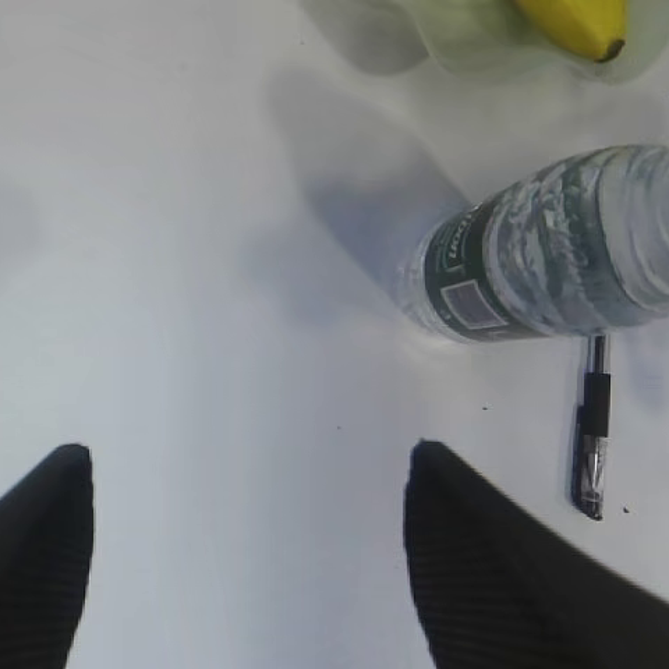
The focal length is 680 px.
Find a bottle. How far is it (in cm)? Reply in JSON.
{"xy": [573, 251], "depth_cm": 20.8}
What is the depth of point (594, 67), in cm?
30.2
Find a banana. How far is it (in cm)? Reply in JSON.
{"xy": [588, 28], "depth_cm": 29.4}
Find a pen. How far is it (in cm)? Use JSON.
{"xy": [591, 435], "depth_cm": 32.7}
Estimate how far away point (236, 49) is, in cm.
32.4
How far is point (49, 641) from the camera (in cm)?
9.7
